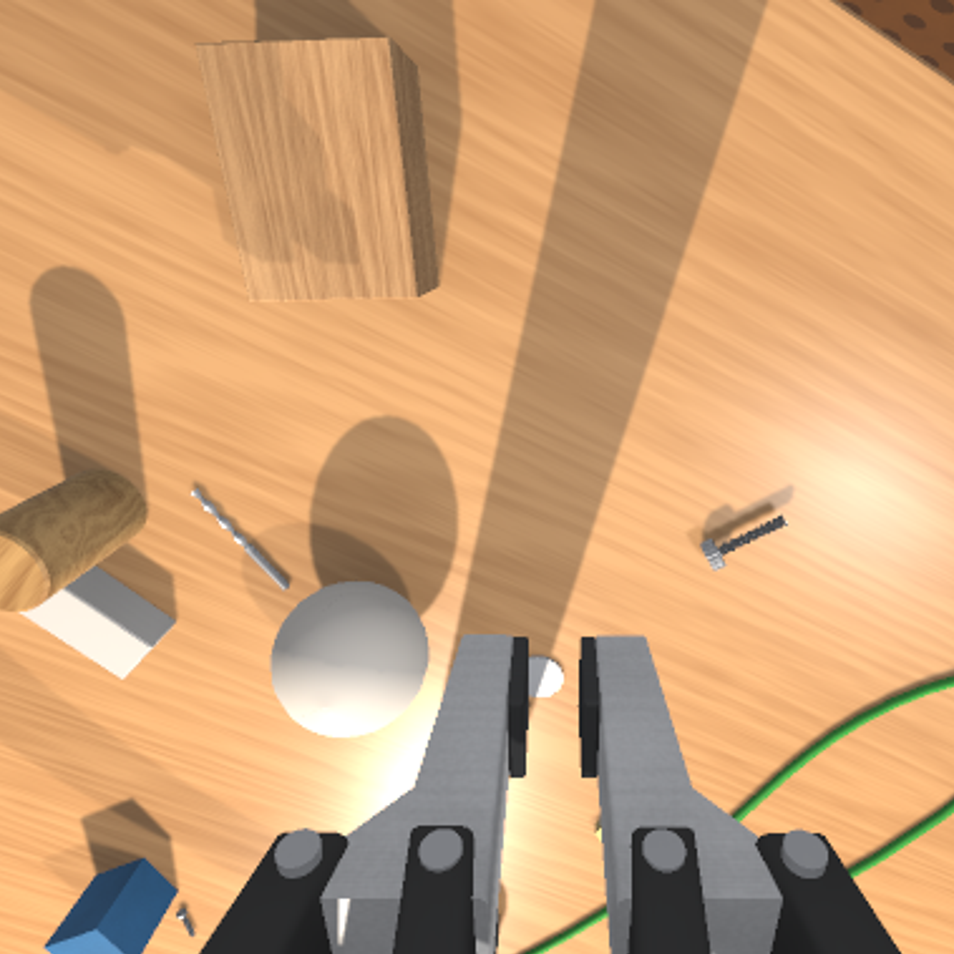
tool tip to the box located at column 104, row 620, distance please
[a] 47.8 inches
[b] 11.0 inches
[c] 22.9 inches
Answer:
b
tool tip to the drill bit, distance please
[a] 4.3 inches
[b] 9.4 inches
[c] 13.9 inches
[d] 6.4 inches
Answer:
b
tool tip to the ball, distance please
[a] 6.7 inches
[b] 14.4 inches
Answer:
a
